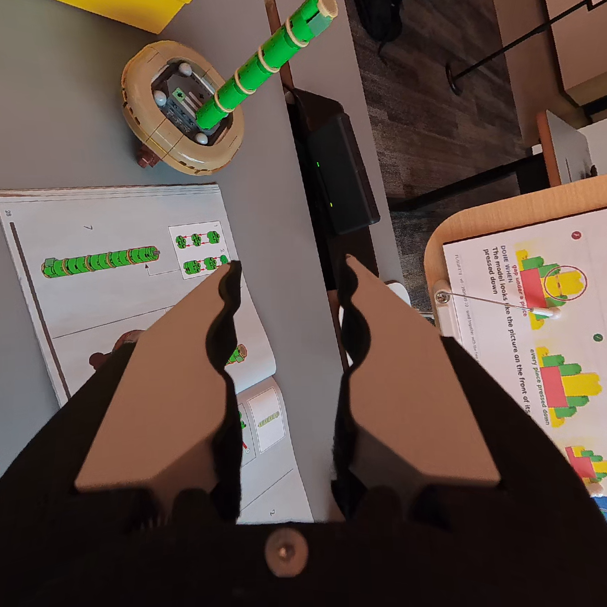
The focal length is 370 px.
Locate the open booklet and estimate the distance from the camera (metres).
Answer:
(120, 285), 0.280 metres

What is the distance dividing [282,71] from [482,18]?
14.042 ft

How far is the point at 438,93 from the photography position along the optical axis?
2570mm

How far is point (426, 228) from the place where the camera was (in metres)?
2.186

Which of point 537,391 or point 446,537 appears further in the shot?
point 537,391

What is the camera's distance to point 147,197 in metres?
0.304

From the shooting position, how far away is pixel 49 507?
5.9cm

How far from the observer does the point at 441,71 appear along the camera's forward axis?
2.660 m

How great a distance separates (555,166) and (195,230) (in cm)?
139.1

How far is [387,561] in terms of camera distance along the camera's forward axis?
5.0cm

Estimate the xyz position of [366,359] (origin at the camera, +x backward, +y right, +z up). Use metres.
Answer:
(-0.089, 0.015, -0.013)

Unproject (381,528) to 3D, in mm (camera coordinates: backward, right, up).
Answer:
(-54, 11, -32)

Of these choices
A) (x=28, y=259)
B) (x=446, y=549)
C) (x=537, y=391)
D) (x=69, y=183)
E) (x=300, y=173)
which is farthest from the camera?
(x=300, y=173)

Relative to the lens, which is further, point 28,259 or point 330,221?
point 330,221

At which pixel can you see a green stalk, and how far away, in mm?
(262, 61), 226 mm

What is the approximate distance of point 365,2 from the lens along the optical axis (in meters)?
1.892

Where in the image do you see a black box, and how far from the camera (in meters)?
(338,175), 0.434 meters

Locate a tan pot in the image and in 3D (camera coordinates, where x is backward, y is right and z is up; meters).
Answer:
(138, 85), at (-0.255, -0.118, 0.155)

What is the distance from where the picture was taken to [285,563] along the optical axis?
0.053 meters

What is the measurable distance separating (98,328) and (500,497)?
273 millimetres

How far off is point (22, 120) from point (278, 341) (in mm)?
274
